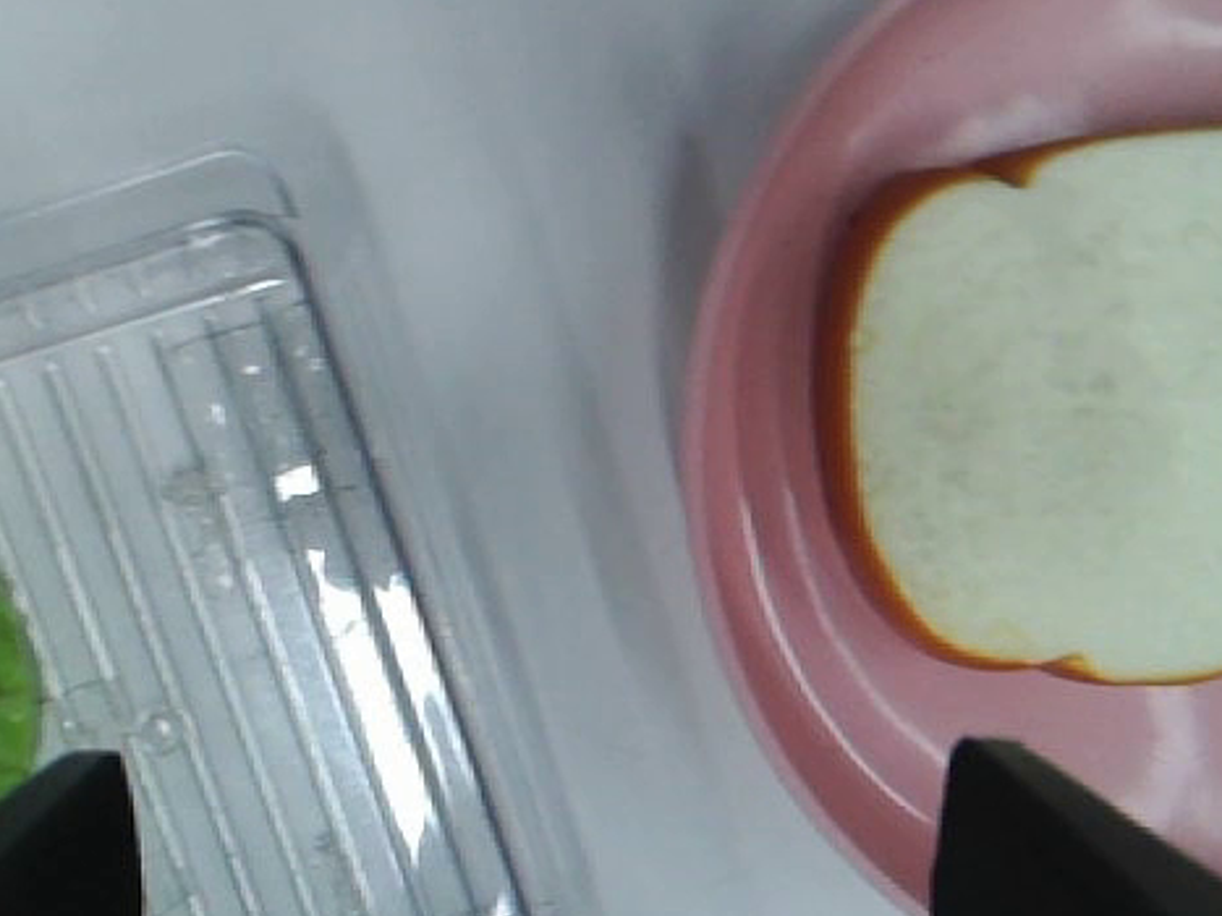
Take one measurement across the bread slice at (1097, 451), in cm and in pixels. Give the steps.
Actual size ≈ 9.9 cm
Endpoints: (1097, 142), (1097, 679)
Size in the image = 679 - 142 = 537 px
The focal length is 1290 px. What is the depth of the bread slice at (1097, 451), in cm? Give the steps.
Depth = focal length · actual size / size in the image = 1290 · 9.9 / 537 = 23.8 cm
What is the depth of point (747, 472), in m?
0.250
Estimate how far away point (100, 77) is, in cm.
25.1
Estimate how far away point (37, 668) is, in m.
0.262
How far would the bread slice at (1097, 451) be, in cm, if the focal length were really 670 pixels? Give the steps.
Depth = focal length · actual size / size in the image = 670 · 9.9 / 537 = 12.4 cm
